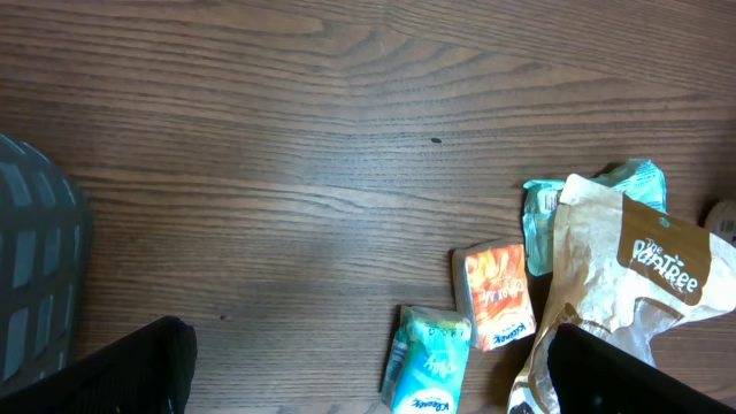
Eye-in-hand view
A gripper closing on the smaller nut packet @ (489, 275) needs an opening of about 0.055 m.
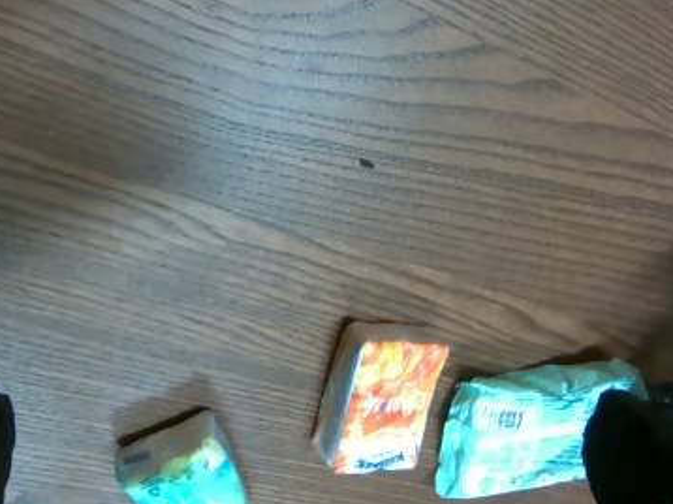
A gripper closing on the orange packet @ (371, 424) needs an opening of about 0.055 m.
